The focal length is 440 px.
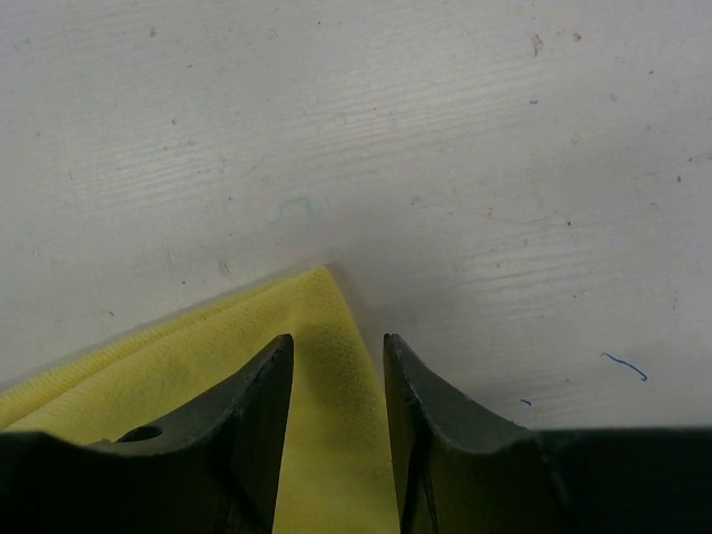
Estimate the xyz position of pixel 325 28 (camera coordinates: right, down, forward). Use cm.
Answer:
(-1.4, -8.7, 15.5)

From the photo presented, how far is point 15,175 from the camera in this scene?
16.1 centimetres

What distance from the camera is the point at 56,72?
15.5cm

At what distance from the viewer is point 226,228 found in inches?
6.57

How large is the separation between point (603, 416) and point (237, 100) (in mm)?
198

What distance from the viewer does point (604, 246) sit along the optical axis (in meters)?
0.173

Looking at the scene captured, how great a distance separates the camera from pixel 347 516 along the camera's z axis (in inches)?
7.19

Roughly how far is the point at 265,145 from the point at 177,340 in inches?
3.25

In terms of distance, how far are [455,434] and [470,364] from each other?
11.6 centimetres

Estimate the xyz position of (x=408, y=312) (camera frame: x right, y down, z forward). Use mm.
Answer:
(18, 17, 175)

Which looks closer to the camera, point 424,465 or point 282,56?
point 424,465

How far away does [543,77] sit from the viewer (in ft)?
0.526

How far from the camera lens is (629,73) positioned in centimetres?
16.1

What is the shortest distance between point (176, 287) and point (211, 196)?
0.128ft

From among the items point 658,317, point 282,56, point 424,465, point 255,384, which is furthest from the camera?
point 658,317

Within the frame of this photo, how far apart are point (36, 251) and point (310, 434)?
5.09 inches

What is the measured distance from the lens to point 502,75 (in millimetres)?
160

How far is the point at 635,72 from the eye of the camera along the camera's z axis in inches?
6.33

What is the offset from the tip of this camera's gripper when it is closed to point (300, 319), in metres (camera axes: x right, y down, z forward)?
(-0.016, -0.005, 0.021)

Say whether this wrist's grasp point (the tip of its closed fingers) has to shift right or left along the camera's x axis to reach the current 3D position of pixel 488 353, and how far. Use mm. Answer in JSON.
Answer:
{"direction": "right", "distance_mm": 60}

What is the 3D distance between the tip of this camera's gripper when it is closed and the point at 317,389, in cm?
3.5

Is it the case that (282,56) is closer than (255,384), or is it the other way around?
(255,384)

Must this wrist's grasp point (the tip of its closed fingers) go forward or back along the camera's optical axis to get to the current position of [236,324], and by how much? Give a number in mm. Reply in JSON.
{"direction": "forward", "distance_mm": 19}

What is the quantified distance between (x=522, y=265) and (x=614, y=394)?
72mm

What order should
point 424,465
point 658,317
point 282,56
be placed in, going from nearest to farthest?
point 424,465, point 282,56, point 658,317

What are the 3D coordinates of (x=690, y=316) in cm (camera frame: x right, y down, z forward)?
(13.7, 1.9, 17.9)

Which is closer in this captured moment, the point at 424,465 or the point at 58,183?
the point at 424,465
